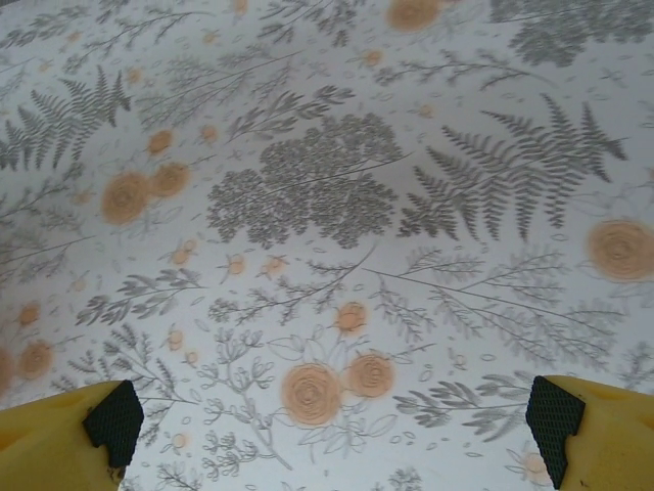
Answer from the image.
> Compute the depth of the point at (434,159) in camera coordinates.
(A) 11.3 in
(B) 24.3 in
A
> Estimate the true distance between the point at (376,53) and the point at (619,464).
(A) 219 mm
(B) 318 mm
B
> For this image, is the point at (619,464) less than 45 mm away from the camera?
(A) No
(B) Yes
A
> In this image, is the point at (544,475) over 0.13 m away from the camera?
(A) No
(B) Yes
B
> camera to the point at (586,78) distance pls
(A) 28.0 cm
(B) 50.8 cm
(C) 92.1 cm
A
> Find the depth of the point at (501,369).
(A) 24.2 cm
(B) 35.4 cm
A
